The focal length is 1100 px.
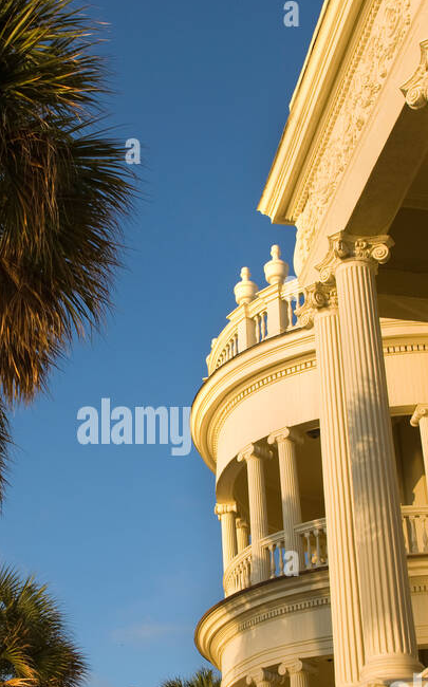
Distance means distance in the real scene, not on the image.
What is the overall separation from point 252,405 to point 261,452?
1.02 metres

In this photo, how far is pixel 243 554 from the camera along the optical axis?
2198cm

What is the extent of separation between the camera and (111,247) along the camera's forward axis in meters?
10.7

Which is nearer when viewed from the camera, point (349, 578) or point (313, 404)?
point (349, 578)

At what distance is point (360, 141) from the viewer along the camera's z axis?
41.7 ft

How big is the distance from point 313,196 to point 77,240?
4.96 m

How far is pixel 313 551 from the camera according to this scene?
807 inches

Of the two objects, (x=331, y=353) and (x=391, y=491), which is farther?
(x=331, y=353)

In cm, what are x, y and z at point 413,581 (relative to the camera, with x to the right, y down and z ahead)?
(330, 393, 1812)

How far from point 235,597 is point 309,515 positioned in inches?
226

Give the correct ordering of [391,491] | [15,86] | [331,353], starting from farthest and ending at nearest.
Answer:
1. [331,353]
2. [391,491]
3. [15,86]

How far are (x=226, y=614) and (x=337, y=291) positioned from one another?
998 cm

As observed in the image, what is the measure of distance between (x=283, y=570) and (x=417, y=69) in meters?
11.6

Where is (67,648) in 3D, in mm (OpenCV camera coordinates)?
(-3217, 6698, 23570)

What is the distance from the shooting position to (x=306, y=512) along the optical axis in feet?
85.8

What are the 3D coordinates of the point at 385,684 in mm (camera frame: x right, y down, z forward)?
(1553, 3067, 9784)

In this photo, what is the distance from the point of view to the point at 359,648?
37.5 ft

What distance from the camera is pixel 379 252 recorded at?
13.1 m

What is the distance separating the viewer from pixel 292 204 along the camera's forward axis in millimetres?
15356

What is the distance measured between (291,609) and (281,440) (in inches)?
141

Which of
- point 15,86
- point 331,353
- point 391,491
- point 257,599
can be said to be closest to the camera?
point 15,86

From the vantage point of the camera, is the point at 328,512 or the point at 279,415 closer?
the point at 328,512

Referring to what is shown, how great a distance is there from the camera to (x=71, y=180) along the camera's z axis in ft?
33.4
